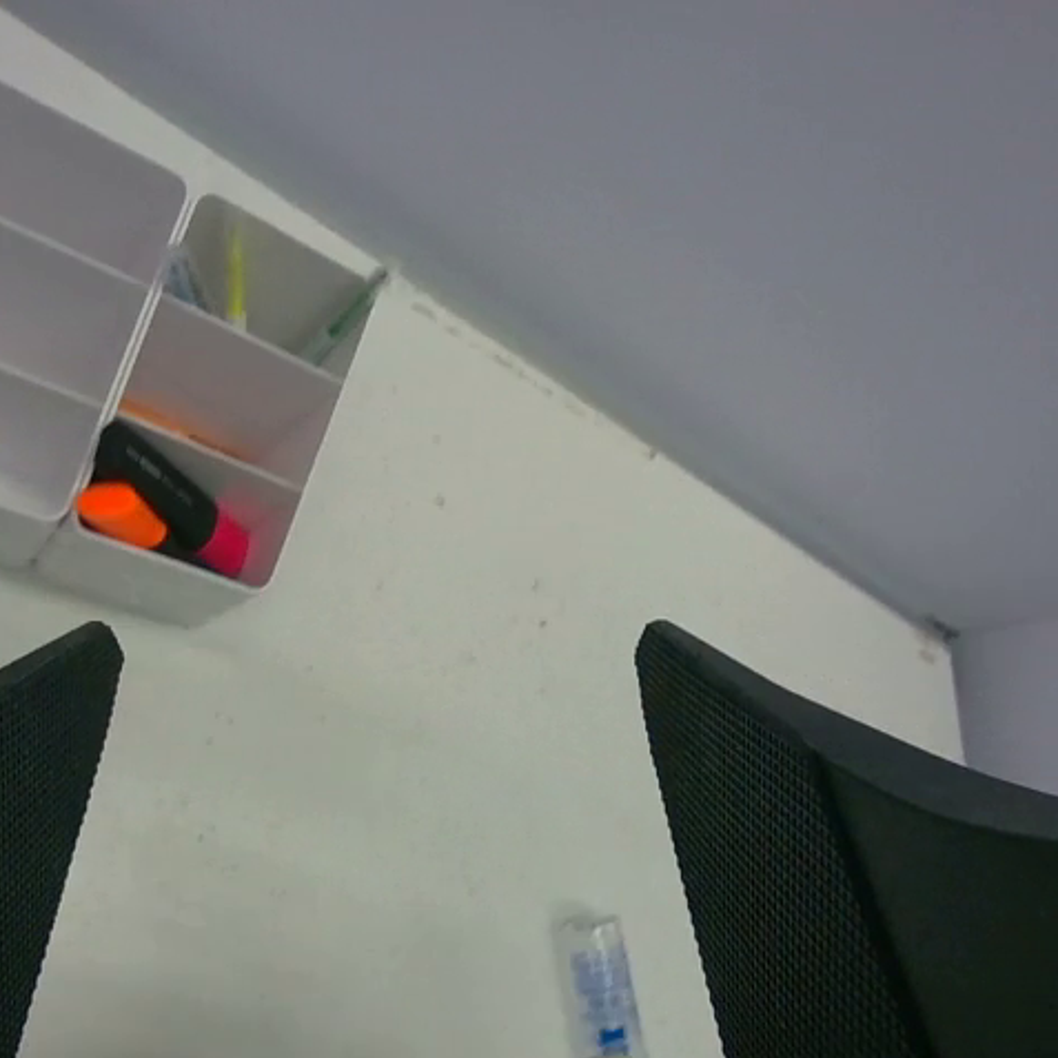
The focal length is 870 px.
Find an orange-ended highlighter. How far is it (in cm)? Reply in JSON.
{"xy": [136, 506], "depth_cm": 35.7}
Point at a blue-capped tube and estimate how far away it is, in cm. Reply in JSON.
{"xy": [597, 988], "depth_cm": 47.9}
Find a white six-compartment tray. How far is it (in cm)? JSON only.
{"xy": [3, 333], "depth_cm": 40.2}
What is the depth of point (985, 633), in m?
0.925
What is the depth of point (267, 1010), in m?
0.400
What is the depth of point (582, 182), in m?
0.578
